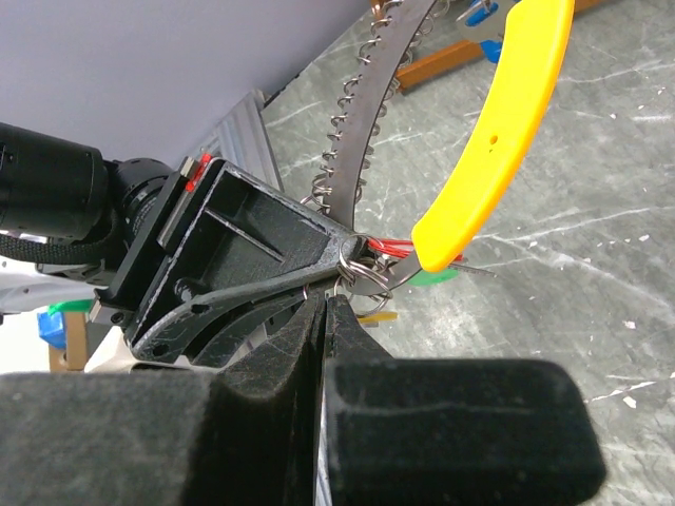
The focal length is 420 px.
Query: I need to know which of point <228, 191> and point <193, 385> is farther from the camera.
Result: Point <228, 191>.
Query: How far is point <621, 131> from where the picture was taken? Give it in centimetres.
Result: About 34.8 cm.
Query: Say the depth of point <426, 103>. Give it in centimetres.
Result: About 46.3 cm.
